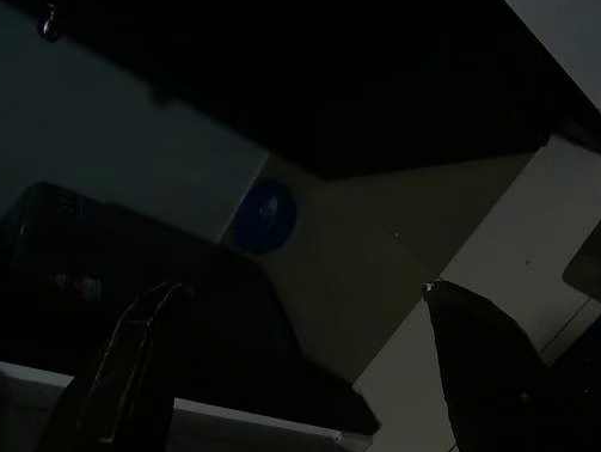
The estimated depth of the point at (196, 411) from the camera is 79.3 centimetres.
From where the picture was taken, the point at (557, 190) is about 94.0 centimetres away.
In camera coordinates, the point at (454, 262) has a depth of 104.4 centimetres.
